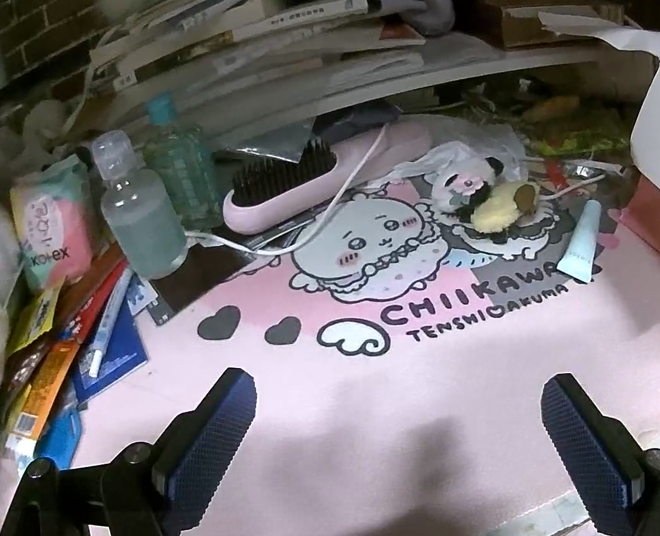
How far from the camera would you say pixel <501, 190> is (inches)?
9.7
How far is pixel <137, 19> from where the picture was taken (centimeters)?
27.4
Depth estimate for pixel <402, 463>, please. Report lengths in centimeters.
15.7
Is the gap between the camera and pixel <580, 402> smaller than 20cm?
yes
